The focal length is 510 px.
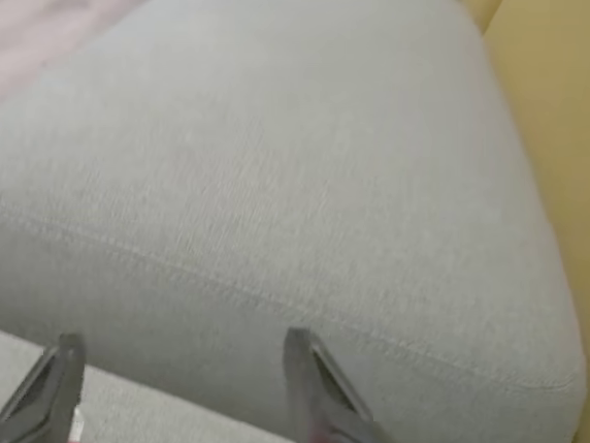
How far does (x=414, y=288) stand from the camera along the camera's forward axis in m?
0.394

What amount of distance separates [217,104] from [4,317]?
0.906ft

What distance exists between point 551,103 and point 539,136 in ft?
0.165

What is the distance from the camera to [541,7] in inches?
38.92

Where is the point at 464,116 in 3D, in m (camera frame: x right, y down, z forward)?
(0.189, -0.117, 0.668)

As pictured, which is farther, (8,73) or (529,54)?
(8,73)

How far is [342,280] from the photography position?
38.0 centimetres

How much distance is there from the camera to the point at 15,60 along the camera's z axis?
1.251m

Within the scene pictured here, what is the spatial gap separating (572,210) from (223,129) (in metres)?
0.389

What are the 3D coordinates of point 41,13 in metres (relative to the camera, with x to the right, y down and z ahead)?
(-0.764, -0.639, 1.524)

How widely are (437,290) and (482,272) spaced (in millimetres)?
54

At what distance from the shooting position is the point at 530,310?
426 millimetres

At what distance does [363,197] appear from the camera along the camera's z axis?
17.84 inches

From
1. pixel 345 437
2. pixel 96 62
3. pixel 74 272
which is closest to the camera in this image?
pixel 345 437

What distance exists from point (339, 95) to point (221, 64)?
13.0cm

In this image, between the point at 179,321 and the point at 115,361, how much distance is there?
0.063 meters

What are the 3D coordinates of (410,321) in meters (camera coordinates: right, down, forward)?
(0.079, 0.071, 0.377)

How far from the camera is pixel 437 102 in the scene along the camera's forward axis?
669mm

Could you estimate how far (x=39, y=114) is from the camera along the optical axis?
0.427 metres

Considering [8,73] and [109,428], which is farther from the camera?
[8,73]

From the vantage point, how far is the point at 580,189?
0.626 m

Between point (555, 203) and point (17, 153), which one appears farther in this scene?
point (555, 203)

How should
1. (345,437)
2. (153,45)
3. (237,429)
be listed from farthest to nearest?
1. (153,45)
2. (237,429)
3. (345,437)
